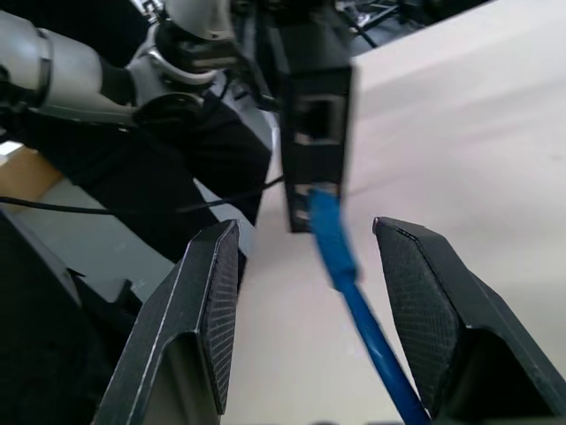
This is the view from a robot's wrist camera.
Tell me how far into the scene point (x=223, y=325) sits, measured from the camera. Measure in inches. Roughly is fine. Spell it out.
three inches
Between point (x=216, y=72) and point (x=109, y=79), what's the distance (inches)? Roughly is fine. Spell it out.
four inches
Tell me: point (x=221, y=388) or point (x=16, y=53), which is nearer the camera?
point (x=221, y=388)
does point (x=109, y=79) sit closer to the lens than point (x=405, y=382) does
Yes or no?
no
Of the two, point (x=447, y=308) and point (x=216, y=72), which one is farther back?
point (x=216, y=72)
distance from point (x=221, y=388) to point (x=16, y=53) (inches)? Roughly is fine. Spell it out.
eleven inches
